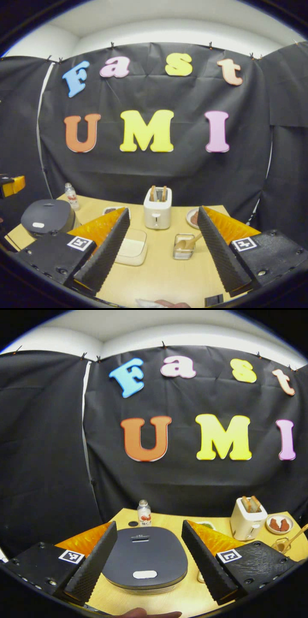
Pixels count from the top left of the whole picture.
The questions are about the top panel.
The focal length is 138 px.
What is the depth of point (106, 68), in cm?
78.4
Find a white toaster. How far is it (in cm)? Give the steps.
Location: (157, 209)
Opposite edges: (143, 206), (171, 208)
Size in the image = √((171 − 143)² + (208 − 206)²) = 28 px
Real size ≈ 11.9 cm
Depth = focal length × real size / size in the image = 138 × 11.9 / 28 = 58.6 cm
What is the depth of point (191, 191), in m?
0.918
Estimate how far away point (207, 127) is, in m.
0.842
